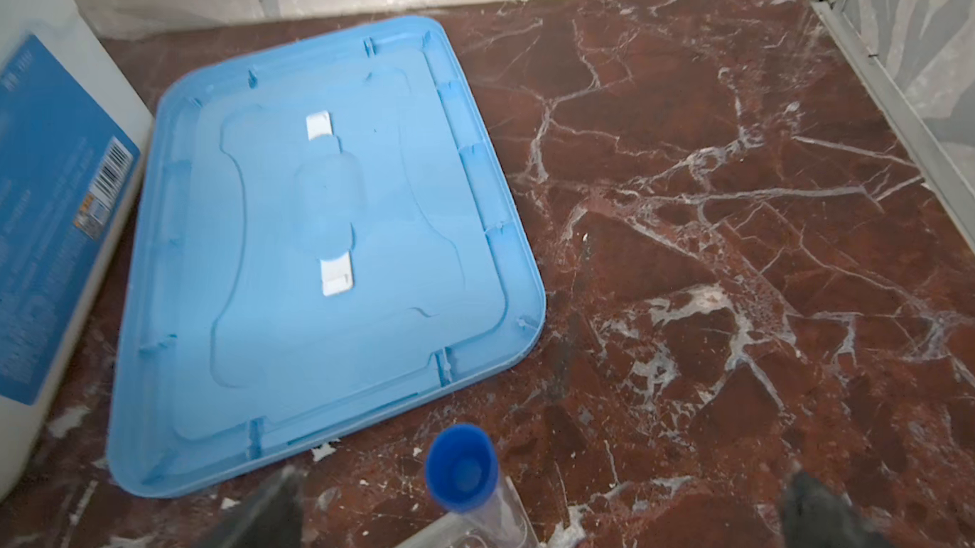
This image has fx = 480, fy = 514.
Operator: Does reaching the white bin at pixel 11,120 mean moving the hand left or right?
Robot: In this image, the white bin sits on the gripper's left.
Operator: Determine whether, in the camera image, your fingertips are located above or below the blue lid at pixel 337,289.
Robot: The fingertips appear below the blue lid at pixel 337,289 in the camera image.
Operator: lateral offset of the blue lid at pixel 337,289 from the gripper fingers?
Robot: The lateral move that lines the hand up with the blue lid at pixel 337,289 is 12.4 centimeters to the left.
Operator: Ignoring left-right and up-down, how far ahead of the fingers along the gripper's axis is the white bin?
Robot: The fingertips would come level with the white bin after a forward move of 20.8 centimeters.
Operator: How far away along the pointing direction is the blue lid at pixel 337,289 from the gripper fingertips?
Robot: The gripper's remaining advance to be level with the blue lid at pixel 337,289 is 19.8 centimeters.
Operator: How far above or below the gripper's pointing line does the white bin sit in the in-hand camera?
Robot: Aligning the fingers with the white bin, as seen in the wrist camera, takes a vertical move of 1.3 centimeters up.
